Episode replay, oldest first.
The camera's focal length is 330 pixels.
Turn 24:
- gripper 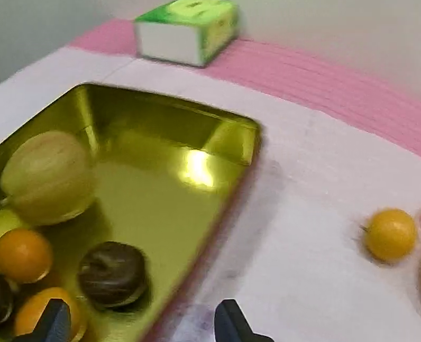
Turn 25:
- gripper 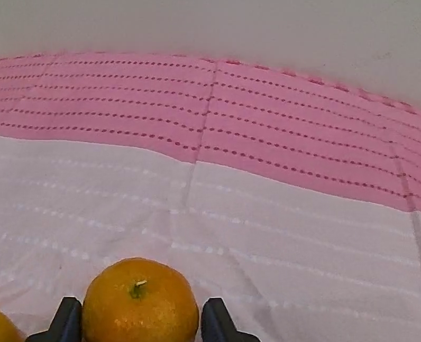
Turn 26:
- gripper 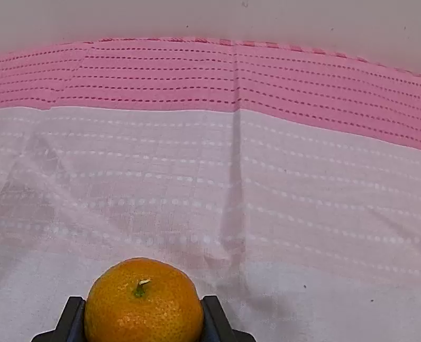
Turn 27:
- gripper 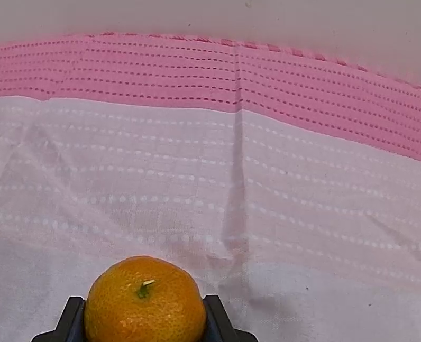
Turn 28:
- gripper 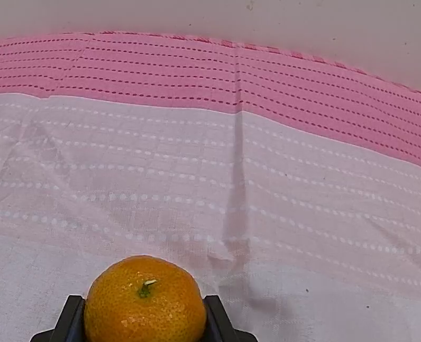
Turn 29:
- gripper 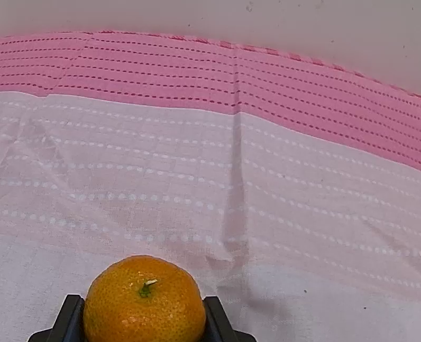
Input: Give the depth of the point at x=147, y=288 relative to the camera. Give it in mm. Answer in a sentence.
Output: I'd say 92 millimeters.
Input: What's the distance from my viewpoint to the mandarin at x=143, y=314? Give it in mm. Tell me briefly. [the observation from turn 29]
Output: Looks like 86 millimeters.
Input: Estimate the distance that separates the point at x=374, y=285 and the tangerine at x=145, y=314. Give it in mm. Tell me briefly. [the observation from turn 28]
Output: Close to 114 millimeters.
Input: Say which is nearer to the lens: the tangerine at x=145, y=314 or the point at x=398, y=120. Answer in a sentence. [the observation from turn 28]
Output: It looks like the tangerine at x=145, y=314 is nearer.
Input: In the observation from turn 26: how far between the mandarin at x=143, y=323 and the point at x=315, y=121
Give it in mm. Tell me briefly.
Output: About 192 millimeters apart.
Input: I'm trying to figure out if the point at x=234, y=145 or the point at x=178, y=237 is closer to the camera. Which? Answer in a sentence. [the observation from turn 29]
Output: The nearer one is the point at x=178, y=237.
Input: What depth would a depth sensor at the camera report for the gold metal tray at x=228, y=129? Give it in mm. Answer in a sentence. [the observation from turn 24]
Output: It's roughly 244 millimeters from the lens.
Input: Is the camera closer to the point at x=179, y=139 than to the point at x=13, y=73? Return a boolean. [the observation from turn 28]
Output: True
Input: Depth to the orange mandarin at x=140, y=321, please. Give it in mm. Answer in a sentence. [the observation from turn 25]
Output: I'd say 86 millimeters.
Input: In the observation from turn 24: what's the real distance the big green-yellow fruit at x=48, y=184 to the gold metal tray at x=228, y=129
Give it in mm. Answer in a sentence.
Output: They're about 134 millimeters apart.
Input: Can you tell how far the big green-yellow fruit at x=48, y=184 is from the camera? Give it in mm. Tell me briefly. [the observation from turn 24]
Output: Approximately 177 millimeters.
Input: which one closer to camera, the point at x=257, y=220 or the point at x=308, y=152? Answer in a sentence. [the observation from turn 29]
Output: Pretty sure it's the point at x=257, y=220.
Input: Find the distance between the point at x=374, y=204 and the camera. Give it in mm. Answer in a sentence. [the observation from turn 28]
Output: That's 183 millimeters.
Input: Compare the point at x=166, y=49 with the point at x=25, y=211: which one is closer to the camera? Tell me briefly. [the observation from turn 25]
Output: The point at x=25, y=211, it seems.
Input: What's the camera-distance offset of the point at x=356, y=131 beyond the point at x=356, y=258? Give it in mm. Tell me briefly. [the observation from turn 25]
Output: Something like 84 millimeters.
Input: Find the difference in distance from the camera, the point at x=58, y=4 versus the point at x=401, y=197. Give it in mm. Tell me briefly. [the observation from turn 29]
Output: Looks like 103 millimeters.
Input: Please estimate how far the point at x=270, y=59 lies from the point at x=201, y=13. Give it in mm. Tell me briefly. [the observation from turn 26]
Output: Roughly 88 millimeters in a straight line.
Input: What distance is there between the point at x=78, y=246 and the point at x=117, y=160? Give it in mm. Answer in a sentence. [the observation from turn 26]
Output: I get 61 millimeters.
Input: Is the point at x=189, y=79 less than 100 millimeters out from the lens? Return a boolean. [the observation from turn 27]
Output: False
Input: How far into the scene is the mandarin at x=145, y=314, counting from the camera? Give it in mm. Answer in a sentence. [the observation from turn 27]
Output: I'd say 86 millimeters.
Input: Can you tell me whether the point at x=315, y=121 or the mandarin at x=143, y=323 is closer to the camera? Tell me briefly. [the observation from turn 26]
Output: Should be the mandarin at x=143, y=323.
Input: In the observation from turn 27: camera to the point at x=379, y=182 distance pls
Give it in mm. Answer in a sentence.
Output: It's roughly 196 millimeters from the lens.
